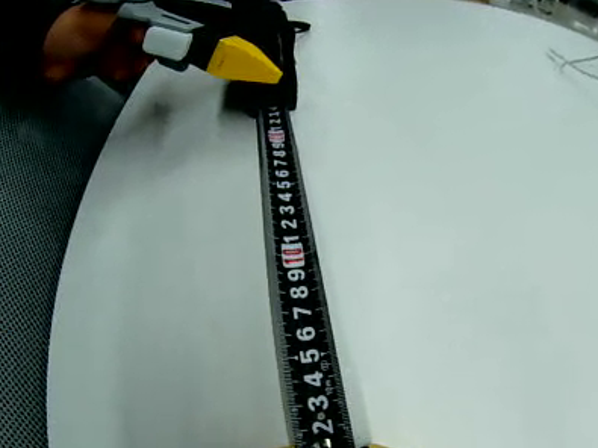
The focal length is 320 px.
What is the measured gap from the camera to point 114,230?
19.9 centimetres

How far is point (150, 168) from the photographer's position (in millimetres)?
228

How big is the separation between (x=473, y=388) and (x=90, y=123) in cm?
41.6

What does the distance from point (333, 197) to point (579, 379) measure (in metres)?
0.166

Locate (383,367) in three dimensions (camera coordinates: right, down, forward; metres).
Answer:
(0.036, 0.061, 0.124)

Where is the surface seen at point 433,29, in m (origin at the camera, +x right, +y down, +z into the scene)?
(0.149, -0.244, 0.311)

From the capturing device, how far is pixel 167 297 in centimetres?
16.2

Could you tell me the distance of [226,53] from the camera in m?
0.198

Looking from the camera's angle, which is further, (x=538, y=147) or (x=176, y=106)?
(x=176, y=106)

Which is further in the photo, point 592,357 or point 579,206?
point 579,206

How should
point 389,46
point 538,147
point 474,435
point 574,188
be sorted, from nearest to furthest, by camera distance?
point 474,435, point 574,188, point 538,147, point 389,46

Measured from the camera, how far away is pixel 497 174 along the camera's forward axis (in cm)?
17.4

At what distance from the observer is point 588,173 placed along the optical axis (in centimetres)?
16.8

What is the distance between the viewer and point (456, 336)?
12.5cm

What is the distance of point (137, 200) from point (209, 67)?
0.106 metres

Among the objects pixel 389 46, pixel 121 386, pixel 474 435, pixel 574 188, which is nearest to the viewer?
pixel 474 435

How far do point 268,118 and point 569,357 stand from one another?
23.7 cm

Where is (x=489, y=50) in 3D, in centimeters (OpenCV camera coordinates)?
(20.1, -20.9, 27.7)

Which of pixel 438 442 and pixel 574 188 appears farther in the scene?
pixel 574 188

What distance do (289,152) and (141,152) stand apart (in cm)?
13.6

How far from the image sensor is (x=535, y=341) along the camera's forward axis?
4.54 inches

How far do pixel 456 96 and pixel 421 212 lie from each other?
0.430ft

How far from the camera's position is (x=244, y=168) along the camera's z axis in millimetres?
205
